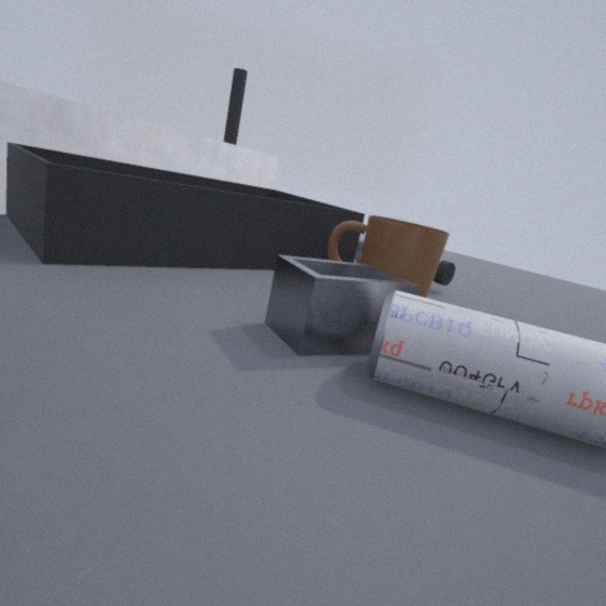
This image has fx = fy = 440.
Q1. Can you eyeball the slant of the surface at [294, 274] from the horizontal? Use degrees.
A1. 89

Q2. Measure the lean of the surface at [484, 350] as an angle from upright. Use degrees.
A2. 30

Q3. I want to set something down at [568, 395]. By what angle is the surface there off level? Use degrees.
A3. 83

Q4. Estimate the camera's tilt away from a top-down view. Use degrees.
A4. 74

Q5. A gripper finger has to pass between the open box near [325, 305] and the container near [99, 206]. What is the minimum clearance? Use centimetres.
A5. 14.0

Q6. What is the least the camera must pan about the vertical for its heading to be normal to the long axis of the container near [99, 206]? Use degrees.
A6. 40

